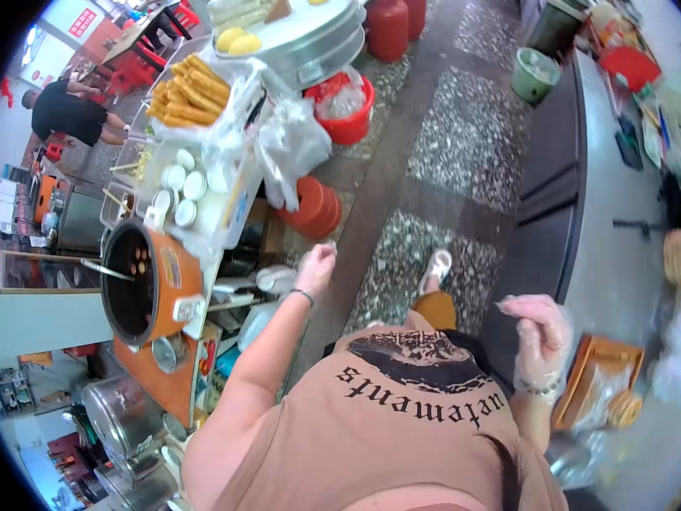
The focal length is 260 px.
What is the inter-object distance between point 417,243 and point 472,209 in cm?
37.9

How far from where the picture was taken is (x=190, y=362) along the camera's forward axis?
31.36 inches

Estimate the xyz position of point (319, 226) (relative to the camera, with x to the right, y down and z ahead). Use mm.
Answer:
(-105, -145, 1305)

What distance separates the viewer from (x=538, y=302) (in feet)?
0.662

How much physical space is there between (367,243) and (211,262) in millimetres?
894

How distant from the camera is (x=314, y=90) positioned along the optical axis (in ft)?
3.938

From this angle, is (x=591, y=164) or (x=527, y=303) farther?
(x=591, y=164)

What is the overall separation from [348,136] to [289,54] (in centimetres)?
68.9

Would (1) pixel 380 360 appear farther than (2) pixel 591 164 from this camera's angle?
No

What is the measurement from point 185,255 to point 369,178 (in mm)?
1079

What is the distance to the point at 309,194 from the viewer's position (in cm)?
124.0

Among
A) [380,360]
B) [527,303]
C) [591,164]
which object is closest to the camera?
[527,303]

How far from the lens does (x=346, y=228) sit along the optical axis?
145.7 centimetres

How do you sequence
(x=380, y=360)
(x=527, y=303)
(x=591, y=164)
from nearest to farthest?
(x=527, y=303) → (x=380, y=360) → (x=591, y=164)

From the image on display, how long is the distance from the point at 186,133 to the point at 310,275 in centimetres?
54.8

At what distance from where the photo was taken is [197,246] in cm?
77.0

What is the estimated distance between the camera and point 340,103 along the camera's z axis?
1.145 meters

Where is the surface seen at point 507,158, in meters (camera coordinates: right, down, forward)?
(1.014, -0.609, 1.288)

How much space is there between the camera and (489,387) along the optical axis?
0.801 feet

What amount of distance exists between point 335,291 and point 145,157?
1.203 meters

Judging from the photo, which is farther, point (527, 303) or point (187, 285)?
point (187, 285)

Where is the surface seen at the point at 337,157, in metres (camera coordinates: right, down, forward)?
(-0.023, -0.586, 1.492)

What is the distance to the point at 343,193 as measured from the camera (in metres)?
1.481
